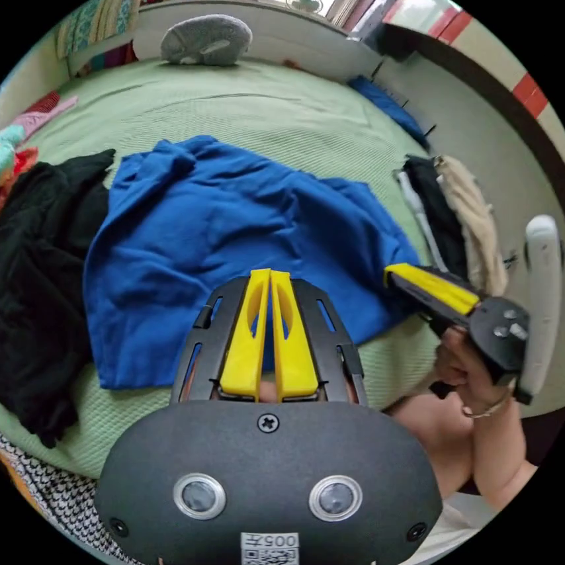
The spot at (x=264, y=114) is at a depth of 34.3 cm.
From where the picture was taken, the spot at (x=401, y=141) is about 63.8 cm away.
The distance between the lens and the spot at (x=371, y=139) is 48.5 cm.
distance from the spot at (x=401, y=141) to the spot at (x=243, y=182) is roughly 94.3 cm
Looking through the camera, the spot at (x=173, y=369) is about 16.0 cm away.
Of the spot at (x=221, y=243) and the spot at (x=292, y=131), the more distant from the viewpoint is the spot at (x=292, y=131).
